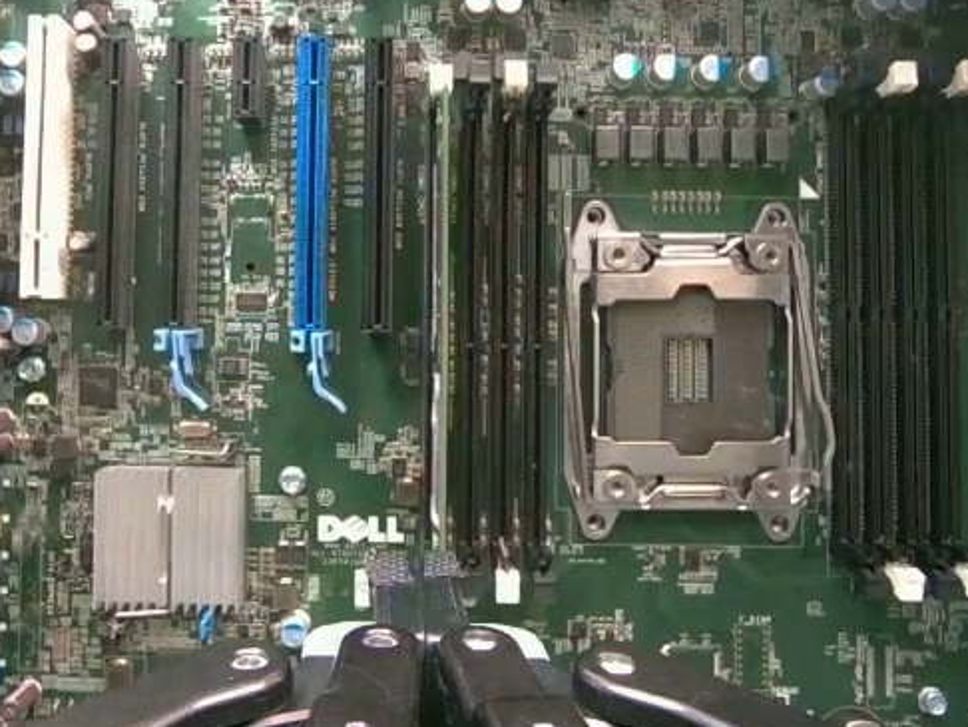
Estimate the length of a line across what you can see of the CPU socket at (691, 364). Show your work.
True span ≈ 8.5 cm
Opposite edges: (691, 234), (691, 510)
Apparent span = 510 − 234 = 276 px
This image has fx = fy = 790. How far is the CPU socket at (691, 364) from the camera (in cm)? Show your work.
Distance from the camera = focal length × true span / apparent span = 790 × 8.5 / 276 = 24.3 cm
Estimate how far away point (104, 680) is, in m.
0.24
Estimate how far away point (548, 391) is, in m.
0.24
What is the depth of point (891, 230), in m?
0.24
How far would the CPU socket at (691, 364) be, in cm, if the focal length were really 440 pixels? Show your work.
Distance from the camera = focal length × true span / apparent span = 440 × 8.5 / 276 = 13.6 cm
